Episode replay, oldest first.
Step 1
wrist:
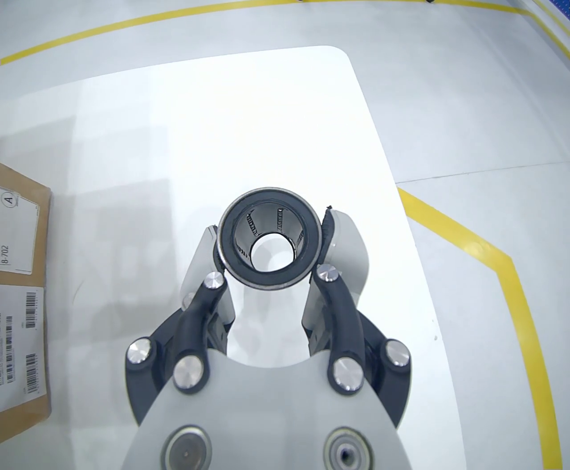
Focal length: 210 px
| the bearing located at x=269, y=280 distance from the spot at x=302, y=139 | 20 cm |
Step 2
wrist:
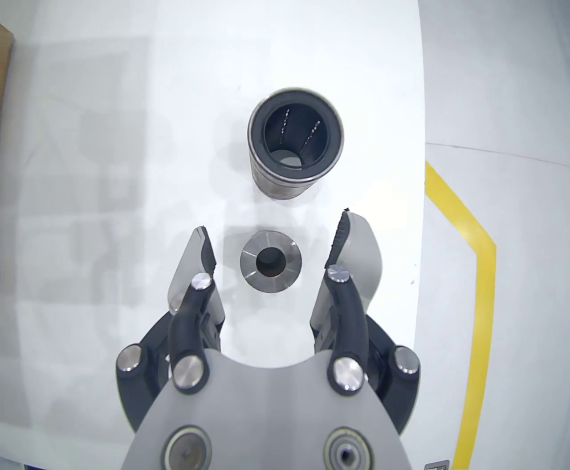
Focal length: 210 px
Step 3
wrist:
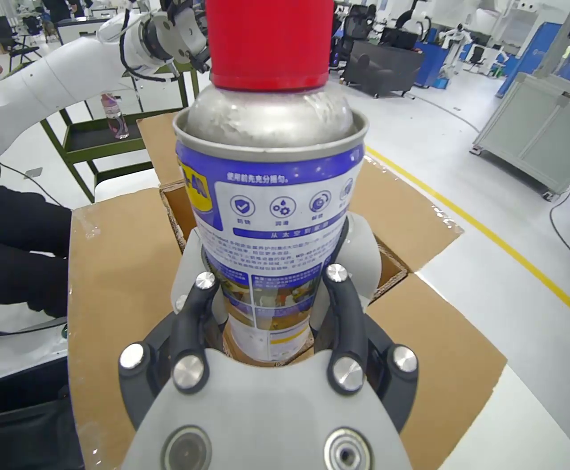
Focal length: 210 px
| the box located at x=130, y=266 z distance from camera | 24 cm |
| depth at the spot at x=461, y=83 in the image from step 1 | 108 cm |
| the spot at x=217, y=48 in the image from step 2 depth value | 18 cm |
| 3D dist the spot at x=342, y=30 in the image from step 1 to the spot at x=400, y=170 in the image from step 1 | 99 cm |
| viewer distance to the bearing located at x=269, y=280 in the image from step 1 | 10 cm |
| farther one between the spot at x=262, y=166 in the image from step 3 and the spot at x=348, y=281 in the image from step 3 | the spot at x=348, y=281 in the image from step 3 |
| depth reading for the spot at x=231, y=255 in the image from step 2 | 18 cm |
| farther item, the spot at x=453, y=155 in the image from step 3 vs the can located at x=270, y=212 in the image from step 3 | the spot at x=453, y=155 in the image from step 3 |
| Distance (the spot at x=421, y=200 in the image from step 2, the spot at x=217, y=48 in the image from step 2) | 23 cm |
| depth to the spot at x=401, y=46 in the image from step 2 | 19 cm |
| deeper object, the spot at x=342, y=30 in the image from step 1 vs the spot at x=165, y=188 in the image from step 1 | the spot at x=342, y=30 in the image from step 1 |
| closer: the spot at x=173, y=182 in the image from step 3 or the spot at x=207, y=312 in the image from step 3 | the spot at x=207, y=312 in the image from step 3 |
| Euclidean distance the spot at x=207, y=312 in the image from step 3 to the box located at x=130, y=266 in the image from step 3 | 21 cm |
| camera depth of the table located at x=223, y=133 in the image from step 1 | 25 cm |
